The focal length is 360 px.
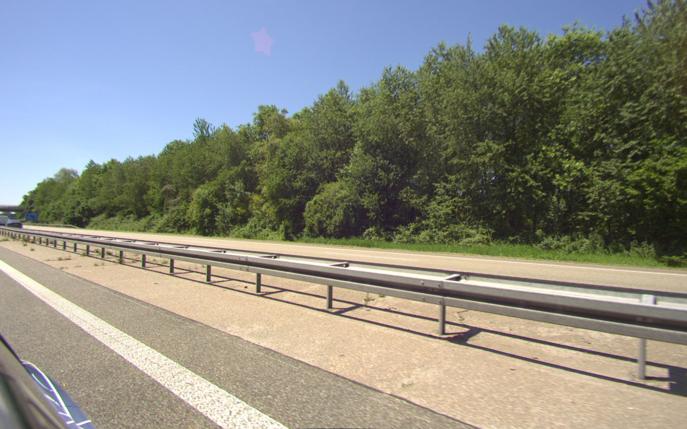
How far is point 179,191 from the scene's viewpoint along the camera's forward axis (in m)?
64.0

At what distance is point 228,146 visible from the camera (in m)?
51.7

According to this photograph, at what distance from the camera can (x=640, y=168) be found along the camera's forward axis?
21.3 m

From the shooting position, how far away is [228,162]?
52.6 m

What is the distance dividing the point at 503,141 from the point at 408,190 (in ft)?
29.5

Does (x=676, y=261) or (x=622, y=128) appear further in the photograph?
(x=622, y=128)

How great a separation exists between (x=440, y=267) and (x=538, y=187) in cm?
1609

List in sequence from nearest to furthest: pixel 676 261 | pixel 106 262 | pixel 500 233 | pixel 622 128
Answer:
pixel 106 262 → pixel 676 261 → pixel 622 128 → pixel 500 233

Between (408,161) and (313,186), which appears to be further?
(313,186)

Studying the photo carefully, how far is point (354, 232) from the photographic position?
3312 cm

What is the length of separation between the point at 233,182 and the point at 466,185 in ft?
117

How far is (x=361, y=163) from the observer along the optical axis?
32.9 metres

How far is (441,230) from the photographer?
28.2m

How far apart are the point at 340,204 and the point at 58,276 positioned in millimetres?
24508

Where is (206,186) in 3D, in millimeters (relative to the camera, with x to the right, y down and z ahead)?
(-19885, -3982, 53826)

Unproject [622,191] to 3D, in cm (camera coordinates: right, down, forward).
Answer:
(1638, -122, 2060)

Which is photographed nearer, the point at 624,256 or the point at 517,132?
the point at 624,256

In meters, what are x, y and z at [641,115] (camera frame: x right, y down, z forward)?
(17.46, -5.48, 20.55)

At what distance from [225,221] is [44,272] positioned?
1586 inches

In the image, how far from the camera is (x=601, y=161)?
21.7 metres

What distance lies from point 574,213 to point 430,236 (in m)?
9.88

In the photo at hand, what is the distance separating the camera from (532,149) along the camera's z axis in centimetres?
2500

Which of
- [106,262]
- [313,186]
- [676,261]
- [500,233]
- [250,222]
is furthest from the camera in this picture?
[250,222]
